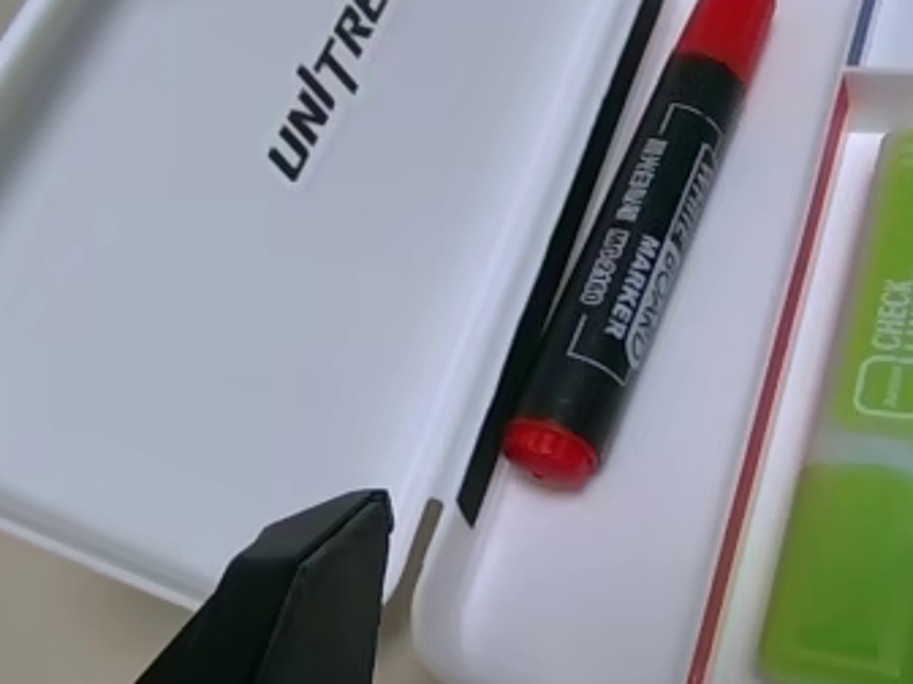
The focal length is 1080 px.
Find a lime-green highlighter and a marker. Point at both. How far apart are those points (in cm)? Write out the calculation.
Lime-green highlighter: pixel (862, 582), depth ≈ 16.4 cm
Marker: pixel (607, 313), depth ≈ 19.3 cm
Difference in the image plane ≈ 6.0 cm
Depth difference = 19.3 − 16.4 = 2.9 cm
Straight-line distance = √(difference in the image plane² + depth difference²) = √(6.0² + 2.9²) = 6.7 cm
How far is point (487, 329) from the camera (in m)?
0.198
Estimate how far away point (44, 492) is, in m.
0.151
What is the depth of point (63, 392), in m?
0.154
